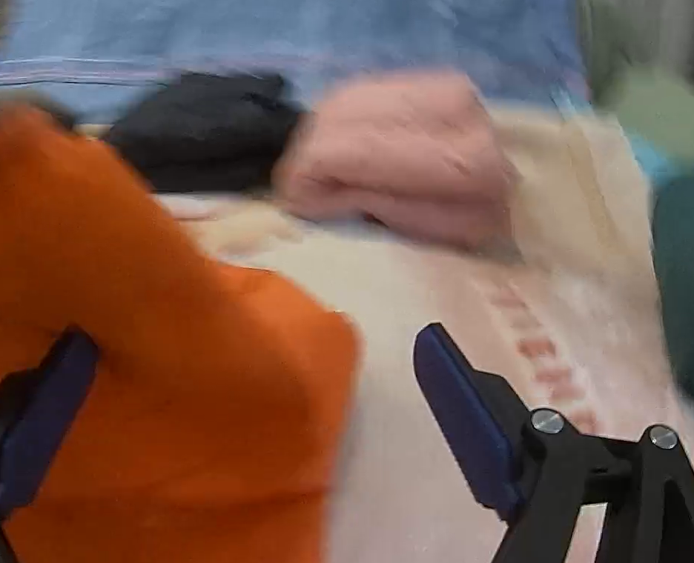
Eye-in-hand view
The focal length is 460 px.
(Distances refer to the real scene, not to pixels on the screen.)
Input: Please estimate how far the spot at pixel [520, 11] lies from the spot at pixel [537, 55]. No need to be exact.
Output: 12cm
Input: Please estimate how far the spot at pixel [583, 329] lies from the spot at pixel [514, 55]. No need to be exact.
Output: 85cm
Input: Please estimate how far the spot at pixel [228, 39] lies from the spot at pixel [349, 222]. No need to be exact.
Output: 73cm
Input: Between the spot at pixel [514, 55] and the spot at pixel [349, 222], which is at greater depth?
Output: The spot at pixel [514, 55]
